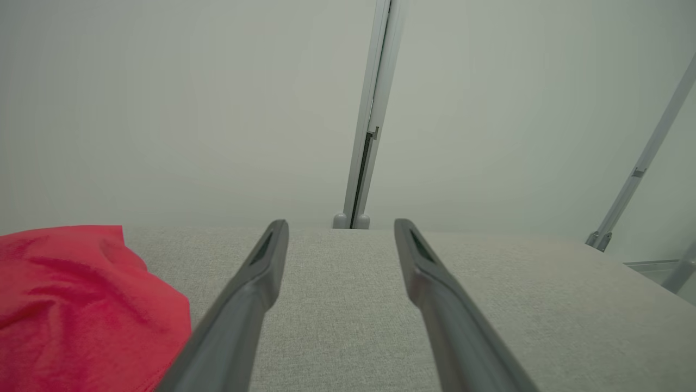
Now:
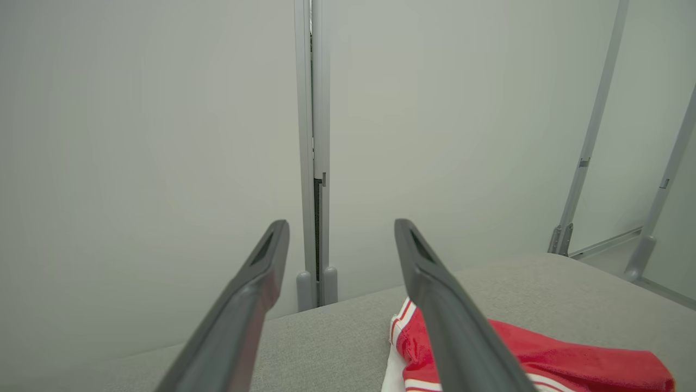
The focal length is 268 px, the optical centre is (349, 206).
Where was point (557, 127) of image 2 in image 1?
[616, 129]
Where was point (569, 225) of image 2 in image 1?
[607, 234]
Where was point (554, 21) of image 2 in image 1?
[635, 20]
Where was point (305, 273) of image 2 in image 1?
[342, 215]
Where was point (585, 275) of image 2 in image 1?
[600, 260]
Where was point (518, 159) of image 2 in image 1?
[567, 154]
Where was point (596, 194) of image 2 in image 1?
[645, 210]
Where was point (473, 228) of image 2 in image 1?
[506, 213]
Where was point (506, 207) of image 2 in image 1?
[544, 199]
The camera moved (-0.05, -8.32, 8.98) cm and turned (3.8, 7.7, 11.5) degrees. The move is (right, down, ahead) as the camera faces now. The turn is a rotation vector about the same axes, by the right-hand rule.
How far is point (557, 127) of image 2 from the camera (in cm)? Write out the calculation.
In image 1: (616, 129)
Lens distortion: too large to triangulate
Depth by eye ~ 88.1 cm
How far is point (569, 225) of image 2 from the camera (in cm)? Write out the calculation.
In image 1: (607, 234)
Lens distortion: too large to triangulate
Depth by eye ~ 104.2 cm
